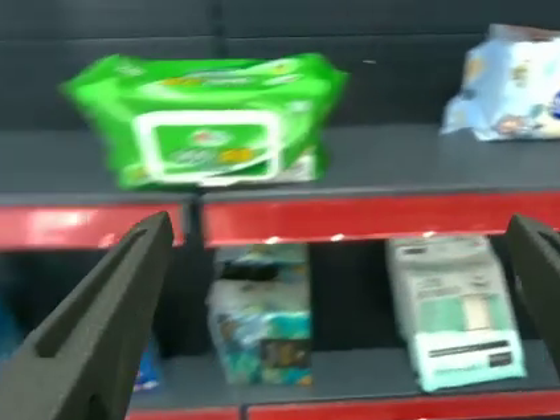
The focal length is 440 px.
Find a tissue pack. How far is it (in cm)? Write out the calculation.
Position in the image: (458, 330)
Edge pixels: (398, 317), (509, 300)
Size in pixels = sqrt((509 - 398)**2 + (317 - 300)**2) = 112 px
Physical size ~ 19.2 cm
Distance from the camera = focal length * physical size / size in pixels = 440 * 19.2 / 112 = 75.4 cm
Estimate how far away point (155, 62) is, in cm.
39.1
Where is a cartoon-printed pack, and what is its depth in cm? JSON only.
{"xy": [555, 84], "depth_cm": 44.3}
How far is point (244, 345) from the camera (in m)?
0.65
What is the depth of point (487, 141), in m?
0.48
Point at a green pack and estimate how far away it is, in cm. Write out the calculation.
Position in the image: (205, 121)
Edge pixels: (205, 59), (205, 184)
Size in pixels = 184 - 59 = 125 px
Physical size ~ 11.1 cm
Distance from the camera = focal length * physical size / size in pixels = 440 * 11.1 / 125 = 39.1 cm
